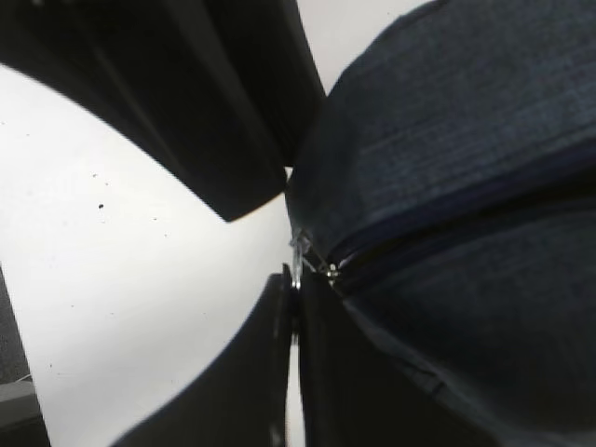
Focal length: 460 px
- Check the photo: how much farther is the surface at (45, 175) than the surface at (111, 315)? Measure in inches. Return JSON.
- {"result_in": 1.9}
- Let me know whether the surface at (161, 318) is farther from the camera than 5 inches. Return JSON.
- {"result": true}
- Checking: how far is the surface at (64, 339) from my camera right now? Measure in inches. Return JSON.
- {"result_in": 10.9}
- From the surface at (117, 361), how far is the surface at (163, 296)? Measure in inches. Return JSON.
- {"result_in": 1.7}
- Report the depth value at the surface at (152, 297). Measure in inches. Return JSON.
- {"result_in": 11.3}
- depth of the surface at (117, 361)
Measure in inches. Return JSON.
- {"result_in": 10.6}
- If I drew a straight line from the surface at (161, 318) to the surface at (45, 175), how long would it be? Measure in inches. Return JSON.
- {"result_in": 5.7}
